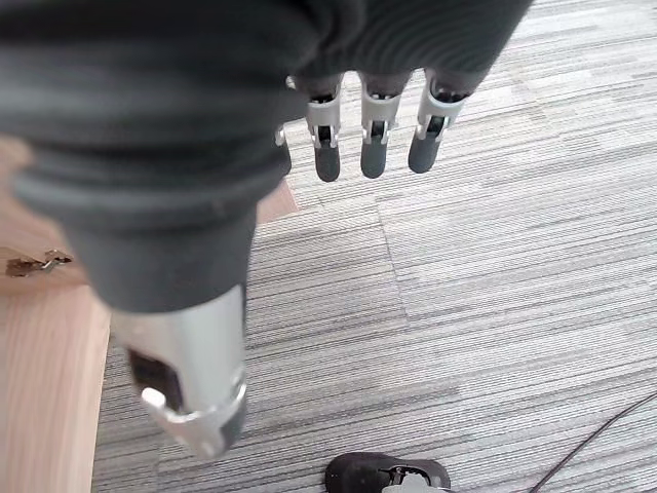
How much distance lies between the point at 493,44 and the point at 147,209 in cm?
9.1

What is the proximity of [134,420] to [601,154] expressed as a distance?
93.4 centimetres

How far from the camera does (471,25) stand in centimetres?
7.5

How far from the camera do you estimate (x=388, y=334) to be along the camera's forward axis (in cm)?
51.2

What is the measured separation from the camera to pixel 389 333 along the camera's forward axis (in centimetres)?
51.2

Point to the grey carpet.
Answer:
(492, 289)

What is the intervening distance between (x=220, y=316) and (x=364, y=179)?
59.4cm

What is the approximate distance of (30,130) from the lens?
5.2 centimetres

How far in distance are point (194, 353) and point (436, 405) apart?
0.475 m

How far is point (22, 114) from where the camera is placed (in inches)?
2.00

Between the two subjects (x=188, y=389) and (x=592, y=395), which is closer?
(x=188, y=389)

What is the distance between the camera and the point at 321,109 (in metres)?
0.148

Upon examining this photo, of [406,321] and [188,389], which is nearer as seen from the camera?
[188,389]

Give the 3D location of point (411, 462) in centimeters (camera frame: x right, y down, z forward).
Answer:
(13.1, 26.5, 43.4)

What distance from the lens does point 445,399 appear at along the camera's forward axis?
473mm

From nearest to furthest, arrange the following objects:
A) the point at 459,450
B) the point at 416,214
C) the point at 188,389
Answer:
the point at 188,389, the point at 459,450, the point at 416,214

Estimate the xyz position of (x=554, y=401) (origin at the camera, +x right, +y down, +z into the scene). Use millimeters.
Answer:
(345, 196, 464)

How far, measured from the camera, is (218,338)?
0.280 feet
